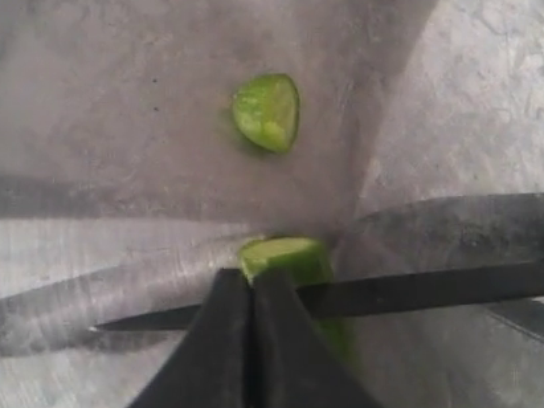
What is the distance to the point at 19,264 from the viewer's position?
0.16 metres

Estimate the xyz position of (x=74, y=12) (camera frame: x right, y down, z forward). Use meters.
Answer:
(-0.053, -0.051, 0.169)

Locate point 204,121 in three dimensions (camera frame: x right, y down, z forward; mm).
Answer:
(-19, -23, 181)

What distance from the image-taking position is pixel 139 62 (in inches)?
6.90

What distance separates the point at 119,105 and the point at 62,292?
0.167 ft

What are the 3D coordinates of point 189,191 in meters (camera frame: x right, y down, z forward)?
(-0.023, -0.003, 0.180)

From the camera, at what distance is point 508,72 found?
0.21 meters

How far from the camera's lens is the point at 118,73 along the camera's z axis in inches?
6.82

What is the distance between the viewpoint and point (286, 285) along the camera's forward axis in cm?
11.0

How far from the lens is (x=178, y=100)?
17.9 centimetres

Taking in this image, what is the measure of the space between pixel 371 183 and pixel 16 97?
0.10 metres

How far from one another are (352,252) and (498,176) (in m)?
0.06

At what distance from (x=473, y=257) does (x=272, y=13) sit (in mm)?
97

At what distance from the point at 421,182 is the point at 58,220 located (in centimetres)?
10.8

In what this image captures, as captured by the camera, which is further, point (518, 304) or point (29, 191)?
point (518, 304)

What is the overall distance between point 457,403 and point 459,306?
0.03m

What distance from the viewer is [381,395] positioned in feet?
0.64

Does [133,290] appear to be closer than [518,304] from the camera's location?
Yes

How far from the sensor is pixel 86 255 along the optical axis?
0.17 metres

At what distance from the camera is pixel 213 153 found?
0.18m
